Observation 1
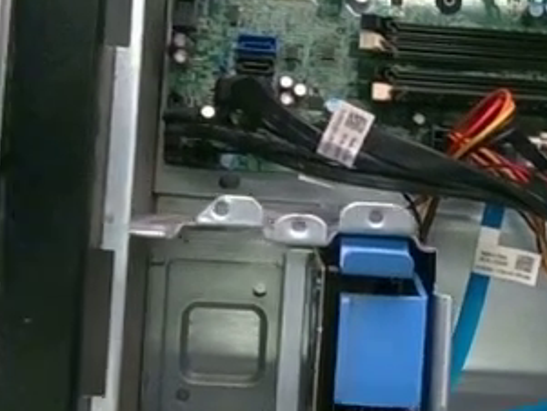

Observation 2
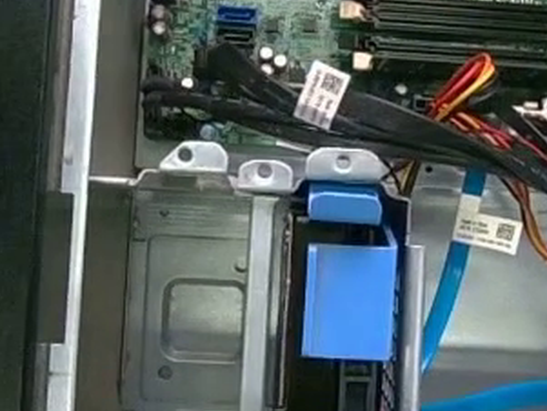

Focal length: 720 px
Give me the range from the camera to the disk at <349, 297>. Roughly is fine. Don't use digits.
One hundred sixty-seven millimetres

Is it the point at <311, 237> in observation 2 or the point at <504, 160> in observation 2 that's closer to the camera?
The point at <311, 237> in observation 2

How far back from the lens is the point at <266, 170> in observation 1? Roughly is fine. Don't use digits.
Three hundred fourteen millimetres

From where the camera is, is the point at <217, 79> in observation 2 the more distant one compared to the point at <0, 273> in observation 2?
Yes

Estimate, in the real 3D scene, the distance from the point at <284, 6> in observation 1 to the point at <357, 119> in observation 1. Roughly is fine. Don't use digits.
Ninety-nine millimetres

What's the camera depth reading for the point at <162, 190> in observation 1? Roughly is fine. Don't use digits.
Three hundred twenty-one millimetres

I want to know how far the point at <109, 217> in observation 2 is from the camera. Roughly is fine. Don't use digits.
Two hundred seventy-eight millimetres

